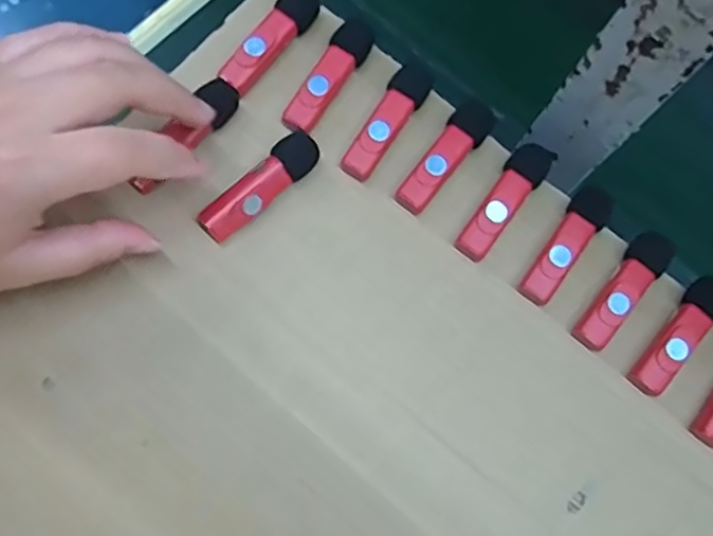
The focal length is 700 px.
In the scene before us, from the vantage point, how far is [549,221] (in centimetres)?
34.1

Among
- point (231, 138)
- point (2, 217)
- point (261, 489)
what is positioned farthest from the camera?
point (231, 138)

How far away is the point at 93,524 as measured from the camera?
295 mm

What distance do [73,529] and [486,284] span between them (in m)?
0.21

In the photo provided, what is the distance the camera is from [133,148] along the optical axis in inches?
10.28

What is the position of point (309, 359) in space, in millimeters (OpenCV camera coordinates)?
(-22, 42, 321)

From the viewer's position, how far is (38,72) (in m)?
0.26

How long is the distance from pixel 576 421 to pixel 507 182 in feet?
0.38

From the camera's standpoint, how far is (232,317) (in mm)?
322

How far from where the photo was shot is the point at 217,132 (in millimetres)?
338

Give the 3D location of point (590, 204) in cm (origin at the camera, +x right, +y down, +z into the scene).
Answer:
(11.3, -3.0, 33.8)

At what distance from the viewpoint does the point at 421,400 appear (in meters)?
0.32

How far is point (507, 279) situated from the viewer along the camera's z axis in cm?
33.5

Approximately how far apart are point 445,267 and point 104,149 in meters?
0.16

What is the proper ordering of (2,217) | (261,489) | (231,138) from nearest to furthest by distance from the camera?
1. (2,217)
2. (261,489)
3. (231,138)

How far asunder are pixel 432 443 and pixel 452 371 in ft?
0.11

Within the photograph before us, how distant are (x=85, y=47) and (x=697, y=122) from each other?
0.43 metres

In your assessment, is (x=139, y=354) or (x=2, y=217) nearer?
(x=2, y=217)

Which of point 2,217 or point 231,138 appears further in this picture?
point 231,138

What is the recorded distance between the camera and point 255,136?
13.66 inches

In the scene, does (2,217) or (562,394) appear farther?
(562,394)

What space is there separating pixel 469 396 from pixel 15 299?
0.21 metres

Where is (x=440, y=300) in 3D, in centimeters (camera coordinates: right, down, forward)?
(4.0, 1.5, 33.2)
